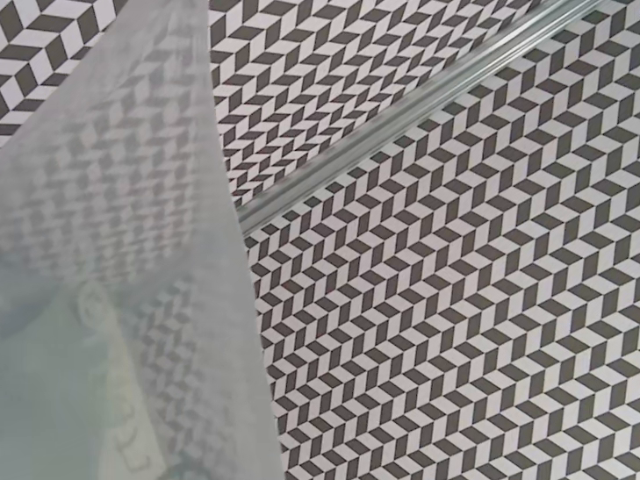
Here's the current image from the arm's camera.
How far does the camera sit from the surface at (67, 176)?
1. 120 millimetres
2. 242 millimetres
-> 1. 120 millimetres
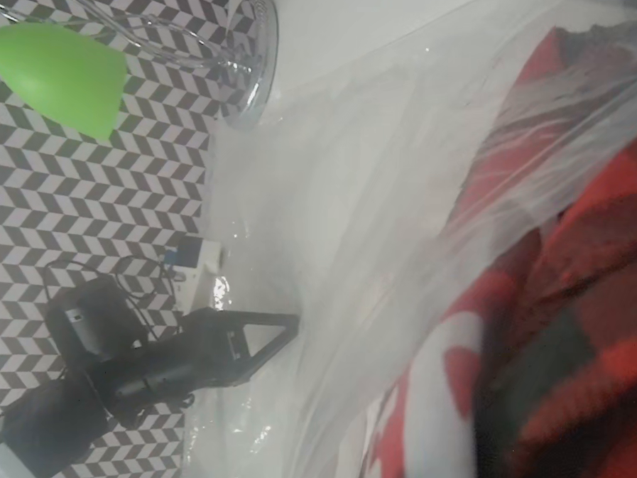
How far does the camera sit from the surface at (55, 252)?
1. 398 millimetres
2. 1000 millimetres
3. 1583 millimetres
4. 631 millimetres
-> 4. 631 millimetres
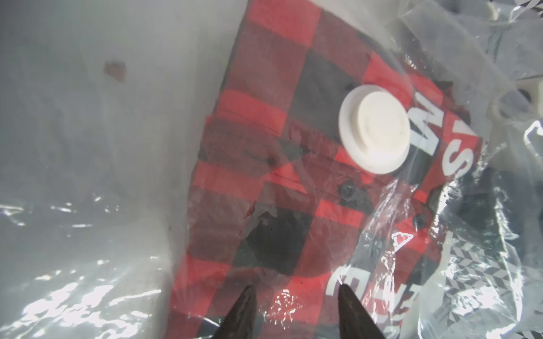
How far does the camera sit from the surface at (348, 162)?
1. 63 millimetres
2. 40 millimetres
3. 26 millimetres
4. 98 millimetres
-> 4. 98 millimetres
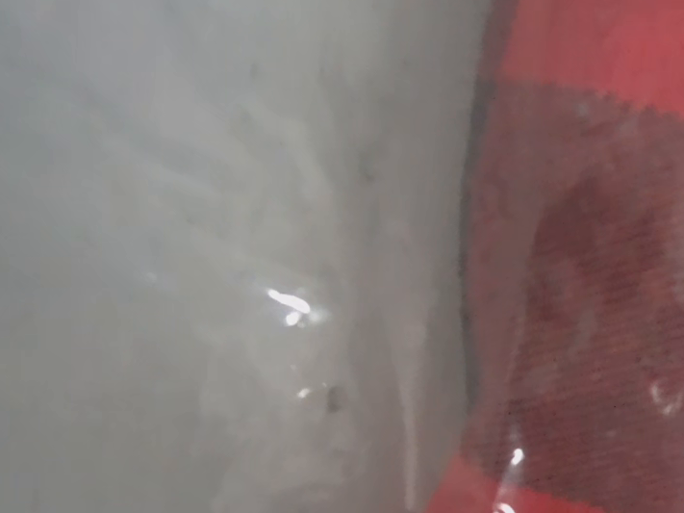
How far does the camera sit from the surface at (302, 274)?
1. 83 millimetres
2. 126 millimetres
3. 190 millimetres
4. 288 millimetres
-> 1. 83 millimetres
